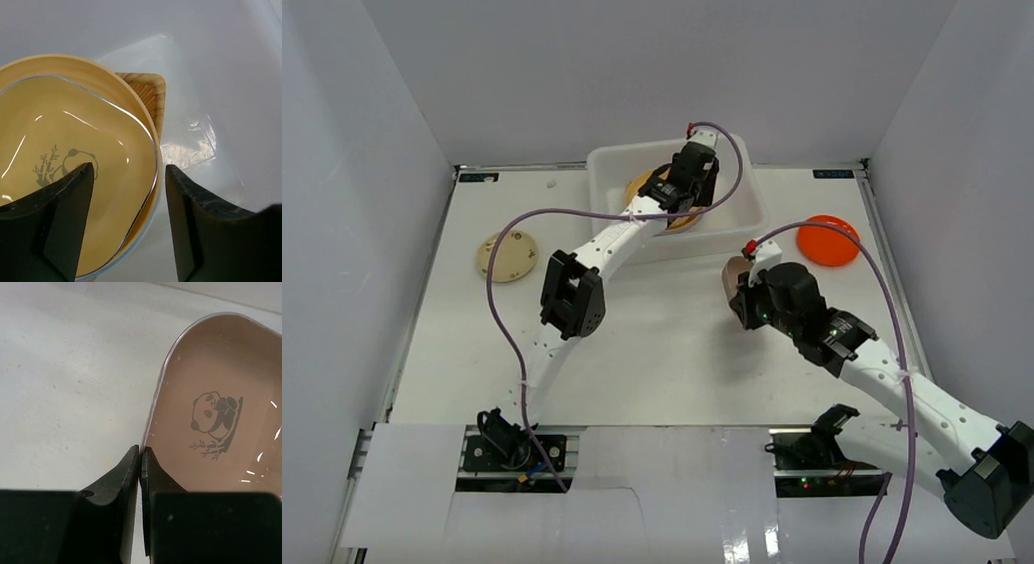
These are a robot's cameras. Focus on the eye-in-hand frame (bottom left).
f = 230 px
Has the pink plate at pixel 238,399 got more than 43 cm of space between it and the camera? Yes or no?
No

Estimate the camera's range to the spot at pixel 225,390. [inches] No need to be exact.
About 7 in

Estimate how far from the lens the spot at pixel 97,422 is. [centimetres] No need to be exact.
About 32 cm

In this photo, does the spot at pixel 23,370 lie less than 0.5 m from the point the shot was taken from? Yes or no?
Yes

